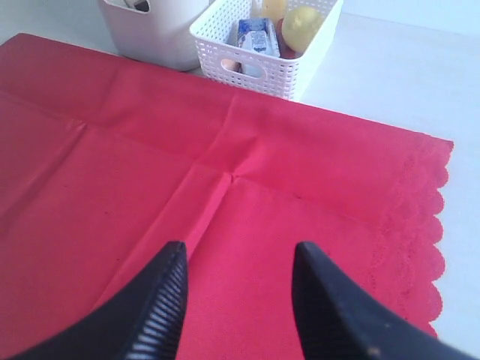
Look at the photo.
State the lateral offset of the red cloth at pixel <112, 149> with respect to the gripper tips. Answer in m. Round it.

left: 0.15

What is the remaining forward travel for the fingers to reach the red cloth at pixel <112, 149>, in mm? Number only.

321

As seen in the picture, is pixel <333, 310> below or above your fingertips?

below

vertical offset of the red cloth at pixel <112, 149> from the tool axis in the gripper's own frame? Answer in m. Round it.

down: 0.06

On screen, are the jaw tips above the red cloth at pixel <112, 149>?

no

